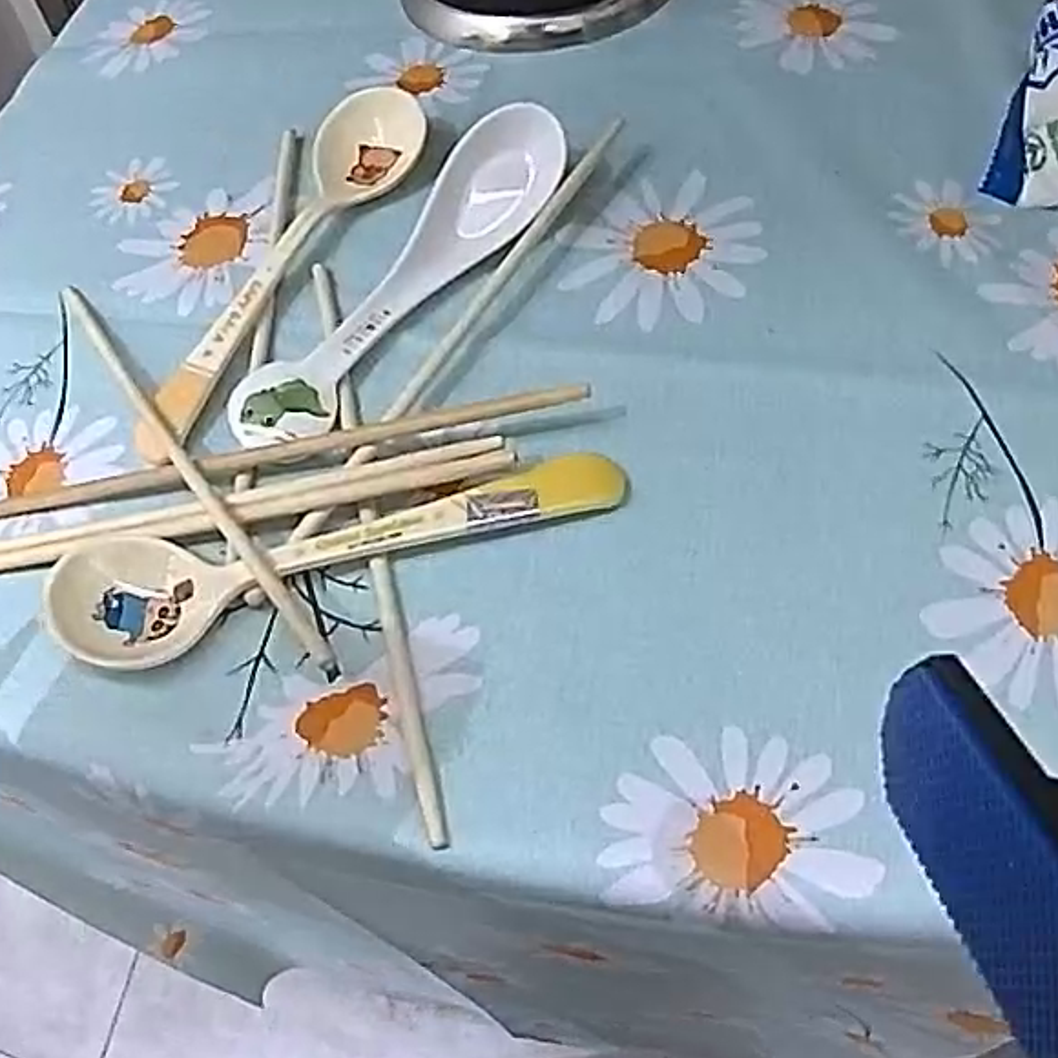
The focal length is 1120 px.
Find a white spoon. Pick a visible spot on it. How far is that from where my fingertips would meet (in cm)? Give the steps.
Where the fingertips would meet: at (432, 673), depth: about 12.9 cm
White spoon: at (511, 154), depth: about 35.5 cm
Forward = object depth - fingertip depth = 35.5 - 12.9 = 22.6 cm
Right of the fingertips: about 2.7 cm
Down from the fingertips: about -10.4 cm
Total distance = sqrt(forward^2 + right^2 + down^2) = sqrt(22.6^2 + 2.7^2 + (-10.4)^2) = 25.0 cm
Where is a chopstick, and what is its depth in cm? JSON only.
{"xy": [289, 606], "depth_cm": 27.1}
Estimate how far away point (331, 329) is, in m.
0.344
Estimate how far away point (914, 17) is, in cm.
38.7
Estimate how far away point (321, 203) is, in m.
0.373
